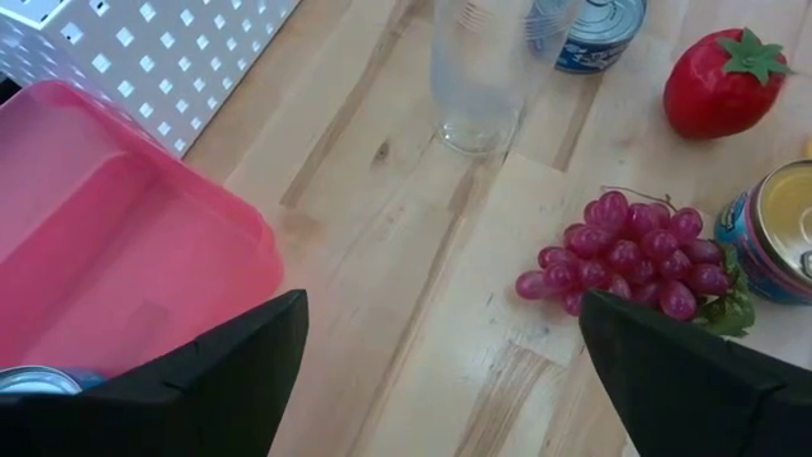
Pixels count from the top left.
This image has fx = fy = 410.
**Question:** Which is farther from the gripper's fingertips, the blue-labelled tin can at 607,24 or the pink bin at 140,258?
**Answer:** blue-labelled tin can

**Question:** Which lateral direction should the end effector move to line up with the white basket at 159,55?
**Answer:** left

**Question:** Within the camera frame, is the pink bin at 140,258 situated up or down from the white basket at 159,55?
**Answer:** down

